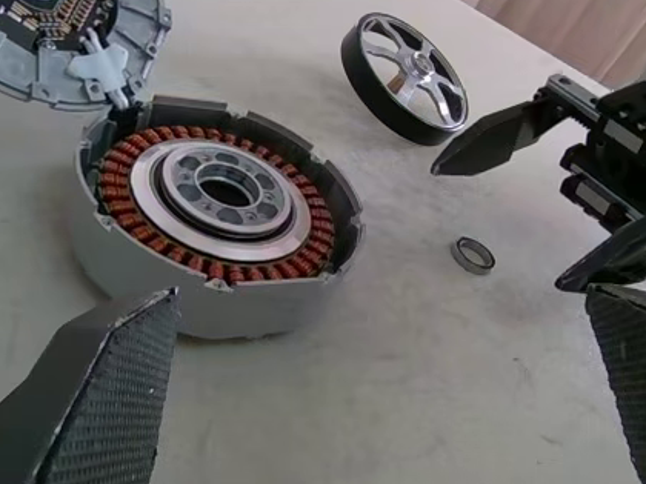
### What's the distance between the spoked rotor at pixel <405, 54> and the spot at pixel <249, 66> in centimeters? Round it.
10 cm.

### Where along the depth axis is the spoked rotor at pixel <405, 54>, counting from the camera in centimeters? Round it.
36 cm.

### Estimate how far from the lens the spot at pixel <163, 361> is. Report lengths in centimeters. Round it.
10 cm.

